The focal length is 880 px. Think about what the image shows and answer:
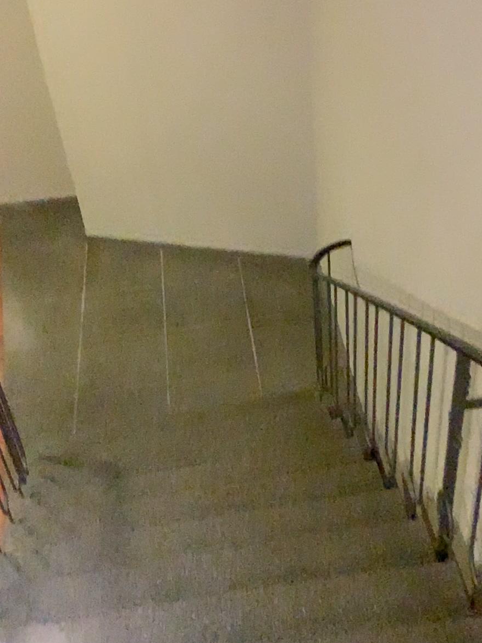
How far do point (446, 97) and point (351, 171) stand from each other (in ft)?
6.05

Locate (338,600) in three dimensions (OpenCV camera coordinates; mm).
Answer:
(306, 874, 2699)

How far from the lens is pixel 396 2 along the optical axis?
3.15m

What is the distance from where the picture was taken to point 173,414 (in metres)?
4.91

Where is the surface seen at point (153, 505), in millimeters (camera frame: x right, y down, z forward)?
(-372, 782, 3705)

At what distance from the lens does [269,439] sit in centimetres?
435

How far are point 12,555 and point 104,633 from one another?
0.83 metres

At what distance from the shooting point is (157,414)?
4946 mm

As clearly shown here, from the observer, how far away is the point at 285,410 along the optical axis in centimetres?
475

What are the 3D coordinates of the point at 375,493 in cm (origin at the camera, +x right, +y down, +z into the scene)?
(56, 71, 359)

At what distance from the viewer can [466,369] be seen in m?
2.67

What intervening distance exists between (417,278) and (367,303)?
40 centimetres

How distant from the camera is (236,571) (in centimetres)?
298

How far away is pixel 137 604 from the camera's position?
2852 millimetres

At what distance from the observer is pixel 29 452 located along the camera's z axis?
463cm
